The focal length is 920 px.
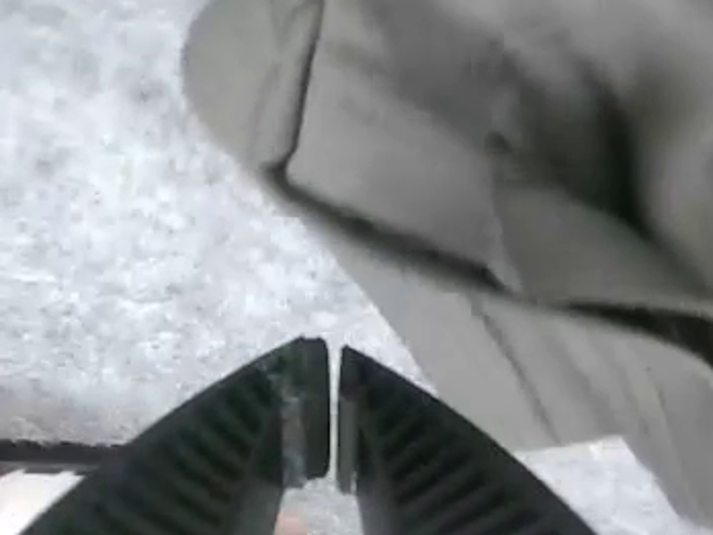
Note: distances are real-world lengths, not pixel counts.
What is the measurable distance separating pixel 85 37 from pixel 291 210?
0.042 meters

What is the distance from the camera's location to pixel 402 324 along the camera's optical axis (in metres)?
0.179

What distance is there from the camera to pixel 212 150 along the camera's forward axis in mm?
152

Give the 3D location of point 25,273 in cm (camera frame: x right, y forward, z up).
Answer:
(-6.5, 18.6, -0.1)

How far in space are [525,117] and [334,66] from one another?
29 mm

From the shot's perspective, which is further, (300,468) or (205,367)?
(205,367)

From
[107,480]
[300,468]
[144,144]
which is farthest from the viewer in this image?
[144,144]

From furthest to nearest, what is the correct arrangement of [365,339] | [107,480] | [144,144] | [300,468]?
[365,339], [144,144], [300,468], [107,480]

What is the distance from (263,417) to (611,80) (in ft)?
0.219

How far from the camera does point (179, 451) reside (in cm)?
10.9

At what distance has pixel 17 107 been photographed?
15.3 cm

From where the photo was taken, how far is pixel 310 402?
0.409 ft

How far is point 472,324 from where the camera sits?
0.176 meters

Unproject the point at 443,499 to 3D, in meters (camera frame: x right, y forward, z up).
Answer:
(0.010, 0.102, -0.025)

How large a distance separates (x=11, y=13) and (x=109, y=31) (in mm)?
15

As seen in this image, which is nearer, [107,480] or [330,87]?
[107,480]

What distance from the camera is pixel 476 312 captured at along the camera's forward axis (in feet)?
0.566

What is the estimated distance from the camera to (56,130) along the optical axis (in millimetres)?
155

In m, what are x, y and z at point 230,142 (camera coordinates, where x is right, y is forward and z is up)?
(-0.020, 0.150, 0.020)

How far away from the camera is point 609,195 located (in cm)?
14.0

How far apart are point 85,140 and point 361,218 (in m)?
0.048

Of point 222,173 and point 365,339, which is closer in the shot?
point 222,173

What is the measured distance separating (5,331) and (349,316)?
0.254 ft
